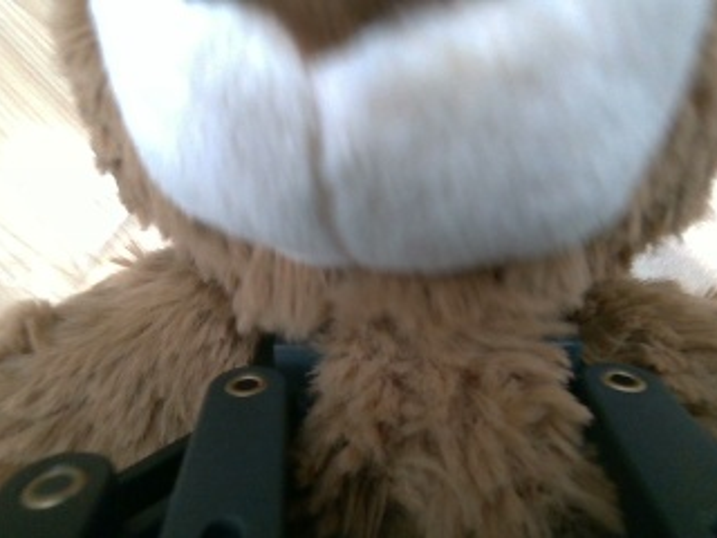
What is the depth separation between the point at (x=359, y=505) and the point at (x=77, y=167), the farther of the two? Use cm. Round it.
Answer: 10
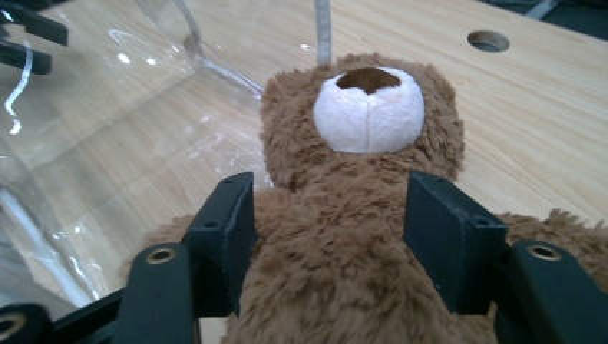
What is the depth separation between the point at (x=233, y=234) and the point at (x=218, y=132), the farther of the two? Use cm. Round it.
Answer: 24
